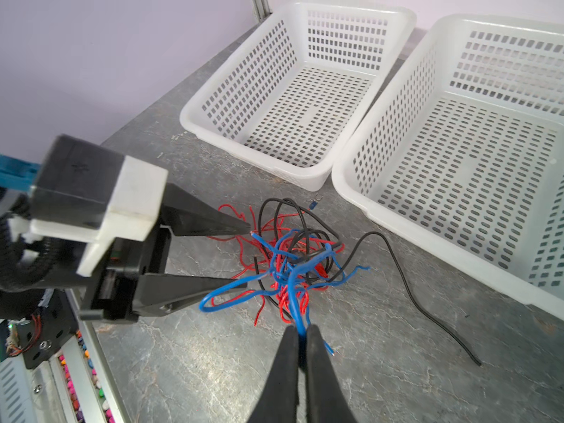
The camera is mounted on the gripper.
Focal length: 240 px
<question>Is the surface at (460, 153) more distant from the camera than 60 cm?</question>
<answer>Nope</answer>
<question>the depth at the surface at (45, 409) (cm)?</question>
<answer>Approximately 34.3 cm</answer>
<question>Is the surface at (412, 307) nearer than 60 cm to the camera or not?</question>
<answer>Yep</answer>
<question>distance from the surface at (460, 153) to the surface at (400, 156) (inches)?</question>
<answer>Approximately 3.4 in</answer>
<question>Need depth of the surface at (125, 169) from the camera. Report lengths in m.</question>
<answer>Approximately 0.132 m</answer>
